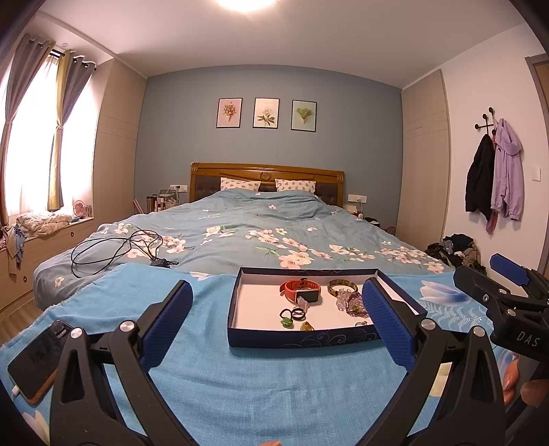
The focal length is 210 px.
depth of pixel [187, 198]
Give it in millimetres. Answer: 2454 millimetres
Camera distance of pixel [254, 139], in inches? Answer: 92.9 inches
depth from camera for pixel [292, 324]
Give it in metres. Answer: 0.284 metres
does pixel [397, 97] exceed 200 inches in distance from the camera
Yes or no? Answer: no
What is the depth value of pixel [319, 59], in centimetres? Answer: 194.7 centimetres
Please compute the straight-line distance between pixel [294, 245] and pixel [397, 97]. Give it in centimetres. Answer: 277.6 centimetres
